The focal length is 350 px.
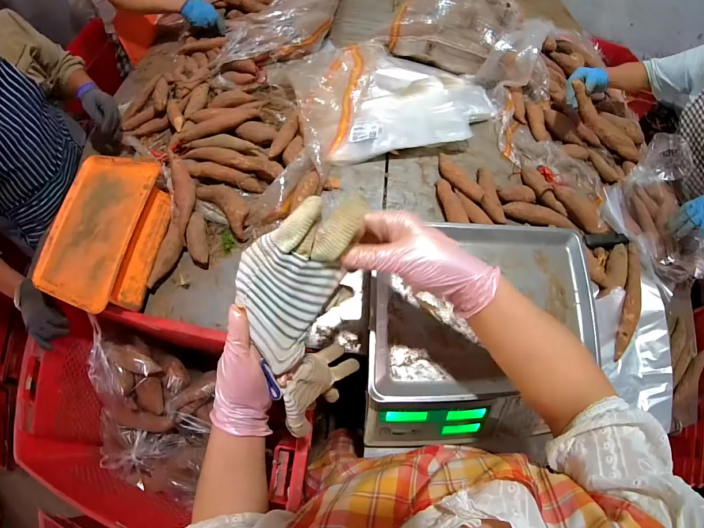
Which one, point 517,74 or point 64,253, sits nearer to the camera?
point 64,253

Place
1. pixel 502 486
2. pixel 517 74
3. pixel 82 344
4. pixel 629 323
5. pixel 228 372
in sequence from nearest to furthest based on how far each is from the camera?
pixel 502 486 → pixel 228 372 → pixel 629 323 → pixel 82 344 → pixel 517 74

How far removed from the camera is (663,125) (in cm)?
158.2

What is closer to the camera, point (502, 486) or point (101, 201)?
point (502, 486)

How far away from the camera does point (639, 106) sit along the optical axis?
51.33 inches

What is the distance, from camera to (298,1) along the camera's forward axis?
2.376ft

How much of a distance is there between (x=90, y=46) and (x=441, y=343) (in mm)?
2387

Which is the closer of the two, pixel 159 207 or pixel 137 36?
pixel 159 207

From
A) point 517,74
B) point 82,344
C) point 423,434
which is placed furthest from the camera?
point 517,74

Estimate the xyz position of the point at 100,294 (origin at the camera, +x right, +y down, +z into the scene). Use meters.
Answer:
(-0.402, 0.059, 0.461)

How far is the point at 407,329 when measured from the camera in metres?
0.448

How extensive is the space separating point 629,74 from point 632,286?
53.5cm

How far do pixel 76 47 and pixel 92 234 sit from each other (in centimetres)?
209.2

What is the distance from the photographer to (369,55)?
693 mm

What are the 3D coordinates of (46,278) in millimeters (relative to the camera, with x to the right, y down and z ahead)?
(-562, 43, 469)

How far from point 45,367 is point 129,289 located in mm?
334

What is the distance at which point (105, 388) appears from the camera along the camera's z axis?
562 millimetres

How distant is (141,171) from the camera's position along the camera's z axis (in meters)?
0.551

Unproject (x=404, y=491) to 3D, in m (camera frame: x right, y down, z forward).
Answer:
(0.045, 0.200, 0.260)

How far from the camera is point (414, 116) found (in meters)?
0.705

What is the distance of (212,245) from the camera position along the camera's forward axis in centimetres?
59.9

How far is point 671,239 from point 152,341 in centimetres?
110.3

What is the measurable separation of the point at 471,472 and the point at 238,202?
534 millimetres
